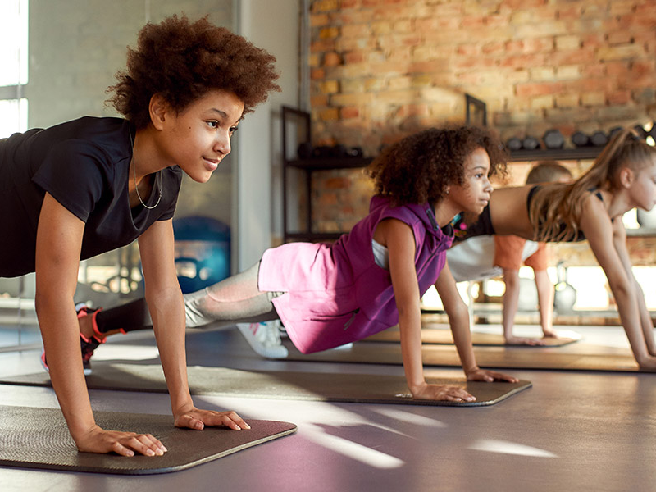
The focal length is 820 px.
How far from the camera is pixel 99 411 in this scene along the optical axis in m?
1.97

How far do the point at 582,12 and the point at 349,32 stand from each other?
5.22 feet

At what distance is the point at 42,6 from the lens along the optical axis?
370 centimetres

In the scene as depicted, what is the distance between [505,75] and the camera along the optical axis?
5443 mm

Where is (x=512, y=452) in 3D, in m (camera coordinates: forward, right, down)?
(1.57, 0.35, 0.39)

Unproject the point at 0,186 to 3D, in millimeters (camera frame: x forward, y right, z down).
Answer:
(1484, -593, -108)

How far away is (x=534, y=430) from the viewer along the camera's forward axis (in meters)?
1.79

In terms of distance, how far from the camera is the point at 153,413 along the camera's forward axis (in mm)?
1993

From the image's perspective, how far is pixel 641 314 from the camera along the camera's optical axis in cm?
306

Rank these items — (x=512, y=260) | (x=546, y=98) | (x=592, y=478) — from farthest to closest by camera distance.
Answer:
1. (x=546, y=98)
2. (x=512, y=260)
3. (x=592, y=478)

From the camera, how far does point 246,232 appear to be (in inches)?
205

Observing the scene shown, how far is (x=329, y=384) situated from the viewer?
251 cm

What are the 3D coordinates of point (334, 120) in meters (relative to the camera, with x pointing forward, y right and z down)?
(5.90, 0.05, -0.90)

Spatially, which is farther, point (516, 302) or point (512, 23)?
point (512, 23)

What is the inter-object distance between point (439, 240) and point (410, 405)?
1.60 ft

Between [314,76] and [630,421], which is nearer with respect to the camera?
[630,421]

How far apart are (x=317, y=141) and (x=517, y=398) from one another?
12.8 feet

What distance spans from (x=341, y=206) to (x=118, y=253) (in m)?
1.99

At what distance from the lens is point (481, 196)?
230cm

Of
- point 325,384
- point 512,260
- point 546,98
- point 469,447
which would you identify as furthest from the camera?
point 546,98

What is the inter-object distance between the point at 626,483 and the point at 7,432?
1.19m

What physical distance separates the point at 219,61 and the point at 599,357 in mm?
2357

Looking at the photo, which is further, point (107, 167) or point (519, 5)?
point (519, 5)
